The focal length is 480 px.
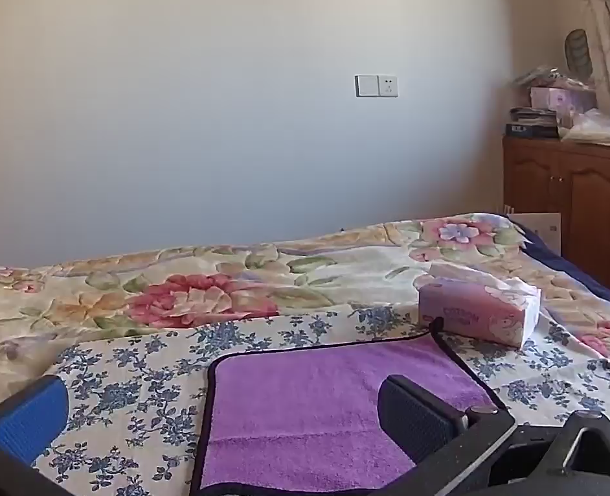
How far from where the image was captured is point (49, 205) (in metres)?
1.688

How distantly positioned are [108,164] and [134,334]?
4.041 ft

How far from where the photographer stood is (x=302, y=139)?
5.990 feet

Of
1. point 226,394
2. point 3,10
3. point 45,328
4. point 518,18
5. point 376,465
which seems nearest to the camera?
point 376,465

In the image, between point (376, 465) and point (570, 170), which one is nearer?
point (376, 465)

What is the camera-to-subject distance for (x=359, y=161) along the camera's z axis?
74.30 inches

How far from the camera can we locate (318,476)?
0.355m

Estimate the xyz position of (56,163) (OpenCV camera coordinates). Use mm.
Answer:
(-942, -335, 1657)

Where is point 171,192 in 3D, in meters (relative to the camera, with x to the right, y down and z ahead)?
(-0.503, -0.214, 1.776)

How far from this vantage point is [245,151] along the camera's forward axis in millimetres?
1796

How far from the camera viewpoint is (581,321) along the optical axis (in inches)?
26.48

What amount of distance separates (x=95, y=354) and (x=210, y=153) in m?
1.284

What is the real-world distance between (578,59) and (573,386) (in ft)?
6.392

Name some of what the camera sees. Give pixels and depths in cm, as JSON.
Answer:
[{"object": "switch plate", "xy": [371, 85], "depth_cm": 182.7}, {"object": "smaller blue-flowered white cloth", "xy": [124, 390], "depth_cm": 49.9}, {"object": "plain white wall", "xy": [190, 45], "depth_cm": 166.2}, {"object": "purple towel", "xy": [298, 416], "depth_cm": 44.5}]

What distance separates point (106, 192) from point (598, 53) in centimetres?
202.2

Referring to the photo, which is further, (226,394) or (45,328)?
(45,328)

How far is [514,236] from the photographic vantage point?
1101mm

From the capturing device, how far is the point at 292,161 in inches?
72.31
